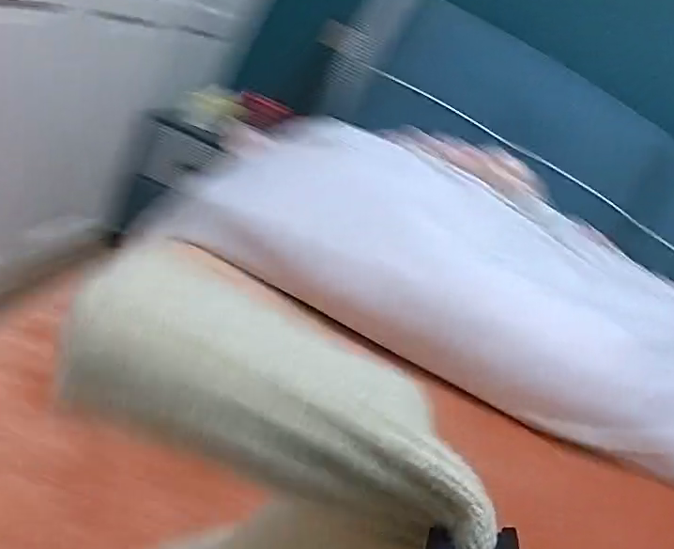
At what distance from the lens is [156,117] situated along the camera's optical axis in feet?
4.568

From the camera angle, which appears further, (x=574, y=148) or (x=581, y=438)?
(x=574, y=148)

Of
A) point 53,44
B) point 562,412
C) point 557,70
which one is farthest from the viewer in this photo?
point 557,70

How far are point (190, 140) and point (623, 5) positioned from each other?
112.4 centimetres

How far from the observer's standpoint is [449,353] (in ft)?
2.328

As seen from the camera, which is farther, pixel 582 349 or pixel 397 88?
pixel 397 88

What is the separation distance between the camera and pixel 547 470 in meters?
0.611

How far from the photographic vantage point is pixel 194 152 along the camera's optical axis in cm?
139.1

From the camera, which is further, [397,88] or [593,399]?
[397,88]

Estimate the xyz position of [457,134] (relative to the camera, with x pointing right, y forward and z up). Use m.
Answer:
(0.276, 1.353, 0.344)

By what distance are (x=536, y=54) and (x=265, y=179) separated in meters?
0.847

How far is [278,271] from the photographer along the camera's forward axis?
0.732 m

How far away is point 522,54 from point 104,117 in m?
0.985

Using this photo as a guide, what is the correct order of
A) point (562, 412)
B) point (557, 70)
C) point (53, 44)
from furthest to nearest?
point (557, 70), point (53, 44), point (562, 412)

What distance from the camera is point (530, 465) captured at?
60.5 centimetres

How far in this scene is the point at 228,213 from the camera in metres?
0.757

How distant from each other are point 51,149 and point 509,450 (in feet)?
3.526

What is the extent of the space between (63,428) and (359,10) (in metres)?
1.296

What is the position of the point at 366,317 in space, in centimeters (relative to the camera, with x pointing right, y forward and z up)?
(3.7, 71.8, -5.3)

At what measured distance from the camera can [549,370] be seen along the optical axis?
706mm

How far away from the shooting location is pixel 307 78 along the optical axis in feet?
4.782

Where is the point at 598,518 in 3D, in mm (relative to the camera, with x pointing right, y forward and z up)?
(289, 555, -270)

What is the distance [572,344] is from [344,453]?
68.9 cm
